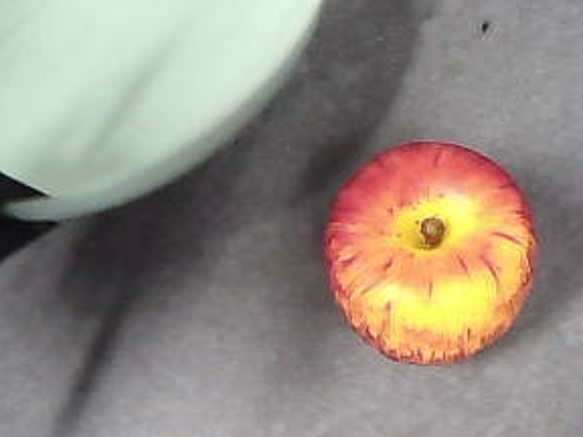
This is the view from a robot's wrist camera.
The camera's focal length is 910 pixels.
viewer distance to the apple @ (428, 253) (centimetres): 28.9
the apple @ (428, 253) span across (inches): 2.6
